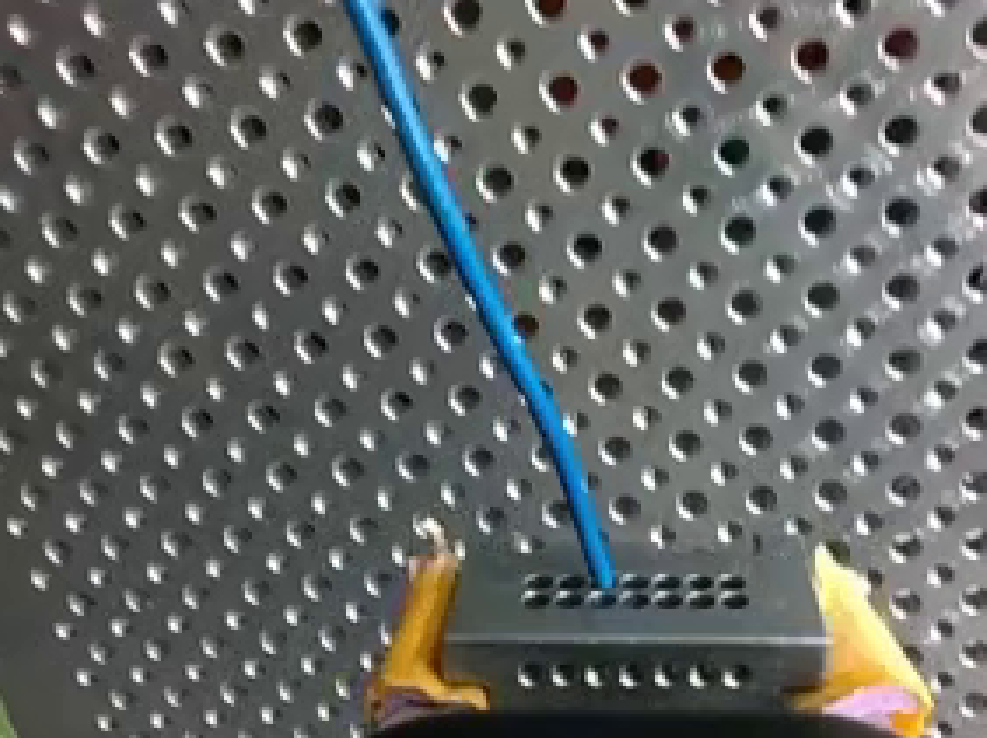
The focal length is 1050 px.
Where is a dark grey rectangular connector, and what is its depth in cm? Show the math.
Pixel: (705, 634)
Endpoints: (449, 626), (824, 626)
Span in the image = 824 - 449 = 375 px
Physical span ≈ 4.0 cm
Depth = focal length · physical span / span in the image = 1050 · 4.0 / 375 = 11.2 cm
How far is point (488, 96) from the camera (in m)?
0.26
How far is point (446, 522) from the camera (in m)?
0.32
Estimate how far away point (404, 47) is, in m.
0.25
